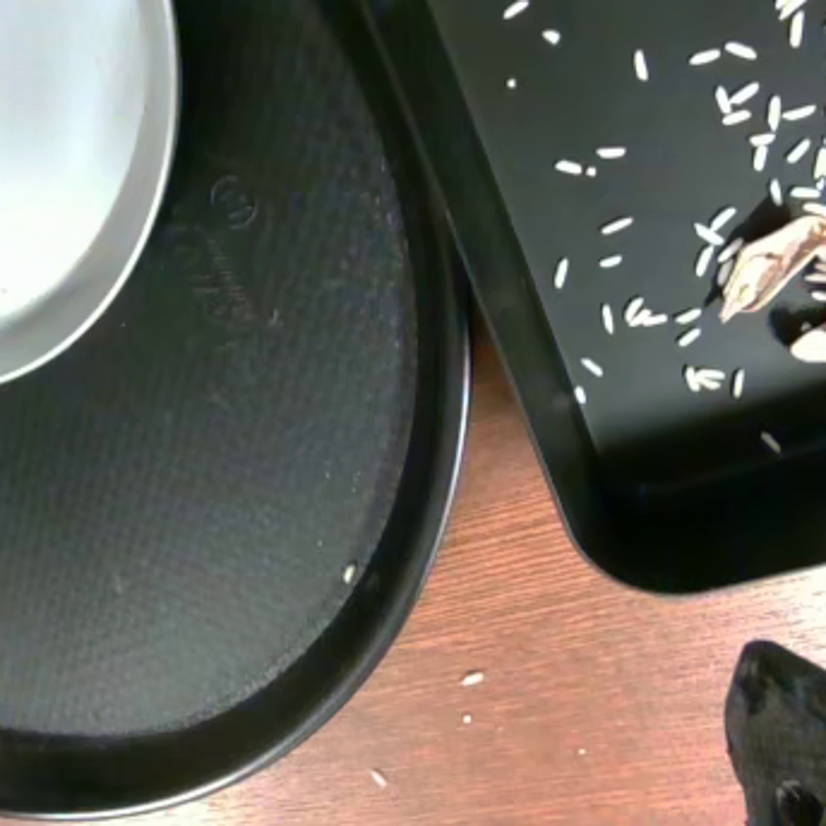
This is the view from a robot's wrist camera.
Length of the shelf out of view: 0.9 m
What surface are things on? A reddish-brown wood-grain surface.
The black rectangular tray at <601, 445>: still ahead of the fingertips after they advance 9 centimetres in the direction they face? yes
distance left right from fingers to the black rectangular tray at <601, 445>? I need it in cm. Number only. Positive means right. 6.8
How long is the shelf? 0.9 m
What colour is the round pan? The round pan is black.
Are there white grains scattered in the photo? Yes, there are white grains scattered about.
